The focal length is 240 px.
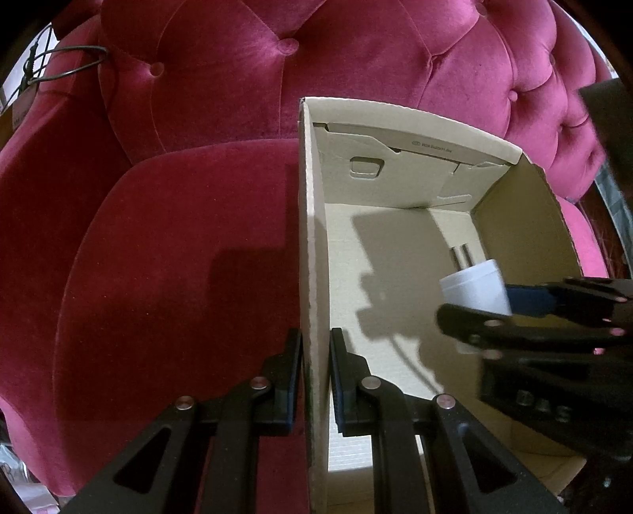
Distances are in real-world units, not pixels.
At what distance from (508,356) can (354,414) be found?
56 millimetres

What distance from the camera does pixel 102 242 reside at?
8.61 inches

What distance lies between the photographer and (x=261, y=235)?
0.750 ft

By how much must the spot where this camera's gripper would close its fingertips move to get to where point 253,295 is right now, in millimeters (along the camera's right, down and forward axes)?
(-48, -16, 71)

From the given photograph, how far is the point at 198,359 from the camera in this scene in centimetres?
17.4

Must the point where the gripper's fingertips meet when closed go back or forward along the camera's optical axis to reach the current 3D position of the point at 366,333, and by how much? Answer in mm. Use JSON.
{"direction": "forward", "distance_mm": 60}

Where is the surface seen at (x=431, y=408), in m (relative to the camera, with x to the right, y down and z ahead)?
(0.041, 0.046, 0.066)

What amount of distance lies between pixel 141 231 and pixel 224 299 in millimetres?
141

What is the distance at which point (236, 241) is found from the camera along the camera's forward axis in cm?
22.4

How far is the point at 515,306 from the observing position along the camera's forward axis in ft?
0.378

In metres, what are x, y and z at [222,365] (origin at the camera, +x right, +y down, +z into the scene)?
(-0.069, 0.074, 0.173)

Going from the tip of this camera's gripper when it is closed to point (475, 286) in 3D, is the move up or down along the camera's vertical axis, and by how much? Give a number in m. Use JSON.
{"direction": "up", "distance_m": 0.027}

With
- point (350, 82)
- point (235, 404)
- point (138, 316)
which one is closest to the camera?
point (235, 404)

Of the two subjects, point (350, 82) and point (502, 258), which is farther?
point (350, 82)

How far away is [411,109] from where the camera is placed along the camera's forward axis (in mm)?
139

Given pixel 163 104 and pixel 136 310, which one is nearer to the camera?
pixel 136 310

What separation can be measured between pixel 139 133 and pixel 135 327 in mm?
302

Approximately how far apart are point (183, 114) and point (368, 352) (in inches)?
14.73

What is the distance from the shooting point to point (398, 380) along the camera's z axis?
0.175m

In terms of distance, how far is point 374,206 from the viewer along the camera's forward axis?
242mm

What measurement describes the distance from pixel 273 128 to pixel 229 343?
0.931ft

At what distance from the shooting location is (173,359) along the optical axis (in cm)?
17.1

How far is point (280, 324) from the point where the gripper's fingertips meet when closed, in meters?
0.065

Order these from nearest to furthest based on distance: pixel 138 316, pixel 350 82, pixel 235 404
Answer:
pixel 235 404, pixel 138 316, pixel 350 82

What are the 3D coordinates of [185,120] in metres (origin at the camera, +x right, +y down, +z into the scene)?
(-0.180, -0.218, 0.268)

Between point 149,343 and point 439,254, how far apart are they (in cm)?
28.9

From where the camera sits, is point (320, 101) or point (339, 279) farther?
point (339, 279)
